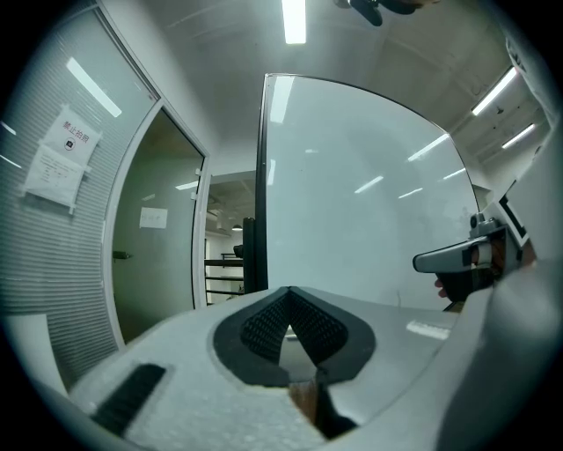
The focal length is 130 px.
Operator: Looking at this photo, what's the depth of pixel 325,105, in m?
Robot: 0.308m
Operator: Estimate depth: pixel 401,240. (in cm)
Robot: 24.2cm
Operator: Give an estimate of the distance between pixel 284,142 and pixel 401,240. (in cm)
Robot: 34.6cm
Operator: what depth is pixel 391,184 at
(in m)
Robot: 0.267m
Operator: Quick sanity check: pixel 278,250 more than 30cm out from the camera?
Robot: no
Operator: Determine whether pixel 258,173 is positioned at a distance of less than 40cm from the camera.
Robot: yes
